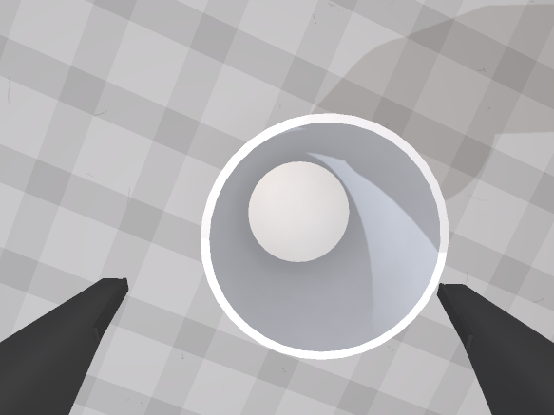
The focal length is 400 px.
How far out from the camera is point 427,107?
0.222 metres

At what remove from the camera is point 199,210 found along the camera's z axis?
220mm

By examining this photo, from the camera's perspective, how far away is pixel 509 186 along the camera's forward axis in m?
0.230

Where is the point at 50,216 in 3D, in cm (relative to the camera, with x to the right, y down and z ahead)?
(-12.2, 0.5, 21.5)

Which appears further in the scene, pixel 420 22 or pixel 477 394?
pixel 477 394

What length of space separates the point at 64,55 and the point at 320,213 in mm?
157

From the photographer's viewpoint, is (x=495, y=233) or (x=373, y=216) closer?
(x=373, y=216)

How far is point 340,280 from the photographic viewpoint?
0.192 metres

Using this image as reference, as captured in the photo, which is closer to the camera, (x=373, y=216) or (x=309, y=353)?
(x=309, y=353)

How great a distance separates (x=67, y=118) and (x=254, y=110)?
98mm

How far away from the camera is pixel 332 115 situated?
136 mm

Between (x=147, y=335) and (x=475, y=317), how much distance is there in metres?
0.184

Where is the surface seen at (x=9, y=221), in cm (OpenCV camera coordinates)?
(-14.4, 0.8, 21.4)

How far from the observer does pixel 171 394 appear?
0.231 meters

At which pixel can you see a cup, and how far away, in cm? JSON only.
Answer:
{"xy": [324, 235], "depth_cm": 22.2}

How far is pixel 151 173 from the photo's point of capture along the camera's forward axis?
0.216 m

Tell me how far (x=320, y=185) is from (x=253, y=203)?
0.038 metres

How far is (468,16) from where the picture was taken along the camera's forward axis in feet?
0.715
